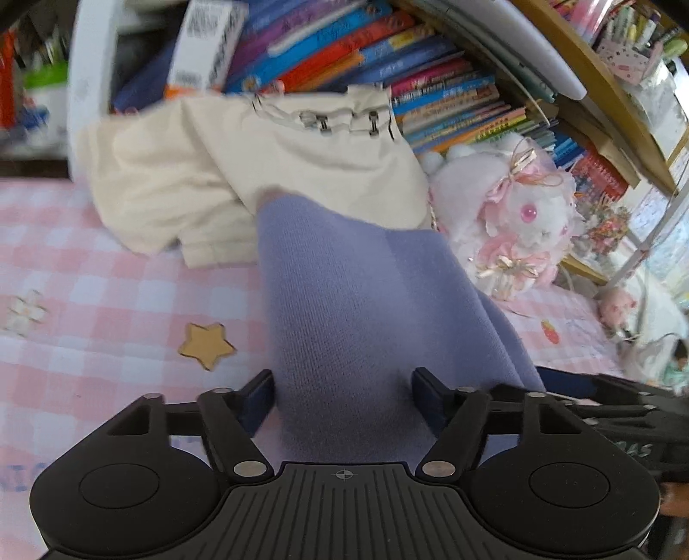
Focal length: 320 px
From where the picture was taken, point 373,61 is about 27.7 centimetres away.
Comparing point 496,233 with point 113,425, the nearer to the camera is point 113,425.
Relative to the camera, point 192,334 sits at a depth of 18.4 centimetres.
